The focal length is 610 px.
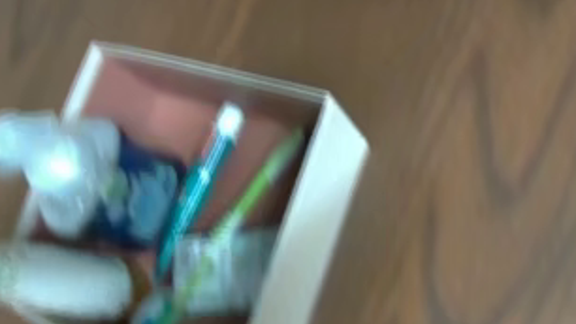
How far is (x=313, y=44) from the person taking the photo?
48.1 cm

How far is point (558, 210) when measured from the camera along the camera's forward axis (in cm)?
38.6

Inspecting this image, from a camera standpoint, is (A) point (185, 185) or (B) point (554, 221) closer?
(B) point (554, 221)

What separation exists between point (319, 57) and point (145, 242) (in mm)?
193

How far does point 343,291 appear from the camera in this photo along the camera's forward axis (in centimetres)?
41.9

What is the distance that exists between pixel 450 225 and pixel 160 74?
8.94 inches

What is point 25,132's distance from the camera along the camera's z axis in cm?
34.7

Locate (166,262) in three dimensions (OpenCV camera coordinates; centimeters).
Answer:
(-9.1, 7.5, 45.3)

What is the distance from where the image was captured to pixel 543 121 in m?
0.41

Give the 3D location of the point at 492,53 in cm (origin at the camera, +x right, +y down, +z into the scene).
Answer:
(14.1, -7.5, 42.9)

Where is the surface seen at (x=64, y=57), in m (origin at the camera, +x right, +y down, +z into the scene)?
(-0.211, -0.099, 0.570)

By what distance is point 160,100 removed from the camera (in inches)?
20.02

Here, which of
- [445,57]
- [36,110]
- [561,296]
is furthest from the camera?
[36,110]

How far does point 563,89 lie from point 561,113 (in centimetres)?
1.7

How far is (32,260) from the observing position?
35.4cm

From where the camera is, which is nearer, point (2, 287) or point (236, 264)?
point (2, 287)

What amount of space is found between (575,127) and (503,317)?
0.424 ft

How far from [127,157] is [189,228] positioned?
0.09 meters

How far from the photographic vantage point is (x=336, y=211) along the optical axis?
41.5 centimetres

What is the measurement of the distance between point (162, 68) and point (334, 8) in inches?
5.88

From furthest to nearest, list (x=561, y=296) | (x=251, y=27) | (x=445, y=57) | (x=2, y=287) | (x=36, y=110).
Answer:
(x=36, y=110) > (x=251, y=27) > (x=445, y=57) > (x=561, y=296) > (x=2, y=287)

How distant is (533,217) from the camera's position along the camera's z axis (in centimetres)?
39.0
